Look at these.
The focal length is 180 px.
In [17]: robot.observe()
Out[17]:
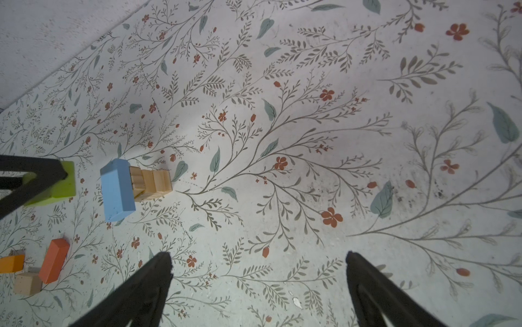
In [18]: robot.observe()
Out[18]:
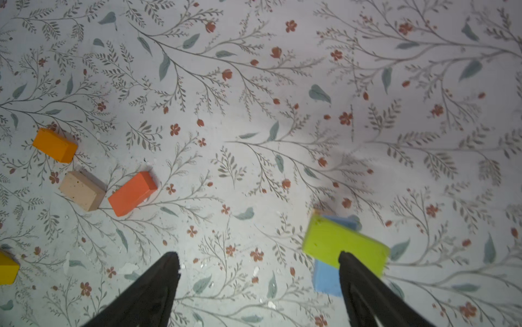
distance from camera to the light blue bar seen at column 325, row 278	6.2 inches.
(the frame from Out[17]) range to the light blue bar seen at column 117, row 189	7.8 inches.
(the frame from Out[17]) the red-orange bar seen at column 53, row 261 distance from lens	12.2 inches.
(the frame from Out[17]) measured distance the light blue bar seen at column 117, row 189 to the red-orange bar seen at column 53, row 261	10.2 inches.
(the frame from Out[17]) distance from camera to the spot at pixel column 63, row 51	18.4 inches.
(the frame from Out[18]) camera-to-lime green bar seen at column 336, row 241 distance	5.7 inches.
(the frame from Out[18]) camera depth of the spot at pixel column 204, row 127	10.2 inches.
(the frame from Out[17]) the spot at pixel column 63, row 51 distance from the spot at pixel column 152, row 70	14.0 inches.
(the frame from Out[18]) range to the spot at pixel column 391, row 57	9.2 inches.
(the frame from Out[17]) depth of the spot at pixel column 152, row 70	12.9 inches.
